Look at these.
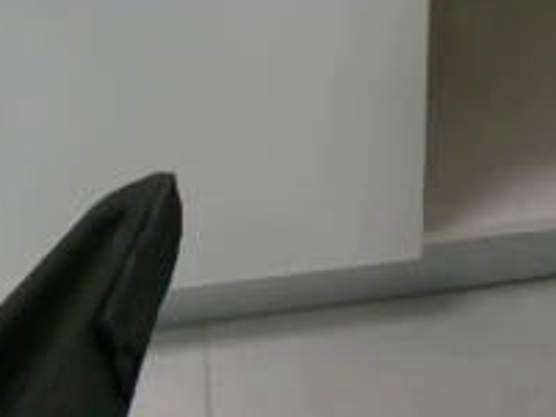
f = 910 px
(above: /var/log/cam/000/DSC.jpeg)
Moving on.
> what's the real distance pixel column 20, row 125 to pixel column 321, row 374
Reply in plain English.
Roughly 0.344m in a straight line.
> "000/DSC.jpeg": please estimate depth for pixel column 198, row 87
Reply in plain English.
About 0.689m from the camera.
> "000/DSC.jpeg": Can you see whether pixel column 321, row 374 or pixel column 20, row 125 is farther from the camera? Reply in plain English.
The more distant is pixel column 321, row 374.
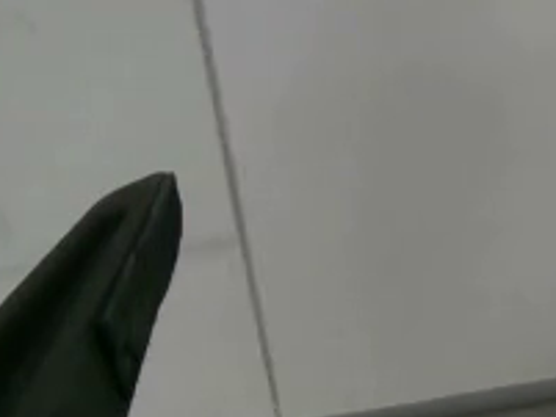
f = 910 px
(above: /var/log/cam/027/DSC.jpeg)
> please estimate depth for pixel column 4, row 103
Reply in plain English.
It's roughly 0.508m from the lens.
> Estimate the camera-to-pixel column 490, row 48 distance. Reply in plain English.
About 0.497m from the camera.
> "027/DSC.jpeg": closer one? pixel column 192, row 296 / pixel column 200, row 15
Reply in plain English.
Going with pixel column 200, row 15.
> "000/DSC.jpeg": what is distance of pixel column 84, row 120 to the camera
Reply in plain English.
Somewhere near 0.704m.
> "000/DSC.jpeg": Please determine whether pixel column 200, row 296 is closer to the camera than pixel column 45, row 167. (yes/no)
No.
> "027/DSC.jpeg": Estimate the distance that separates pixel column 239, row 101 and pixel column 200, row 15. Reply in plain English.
I get 0.053m.
